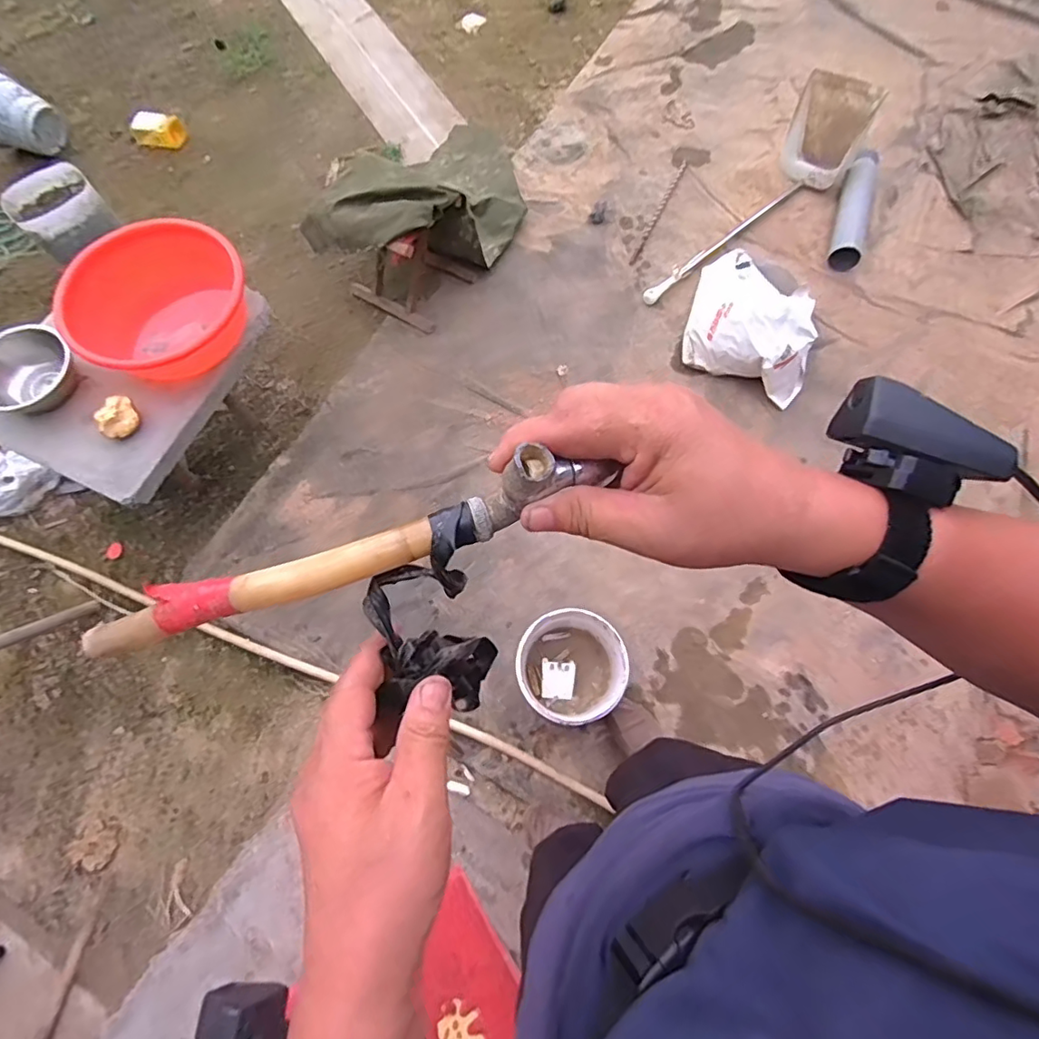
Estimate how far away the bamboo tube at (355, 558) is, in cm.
27.6
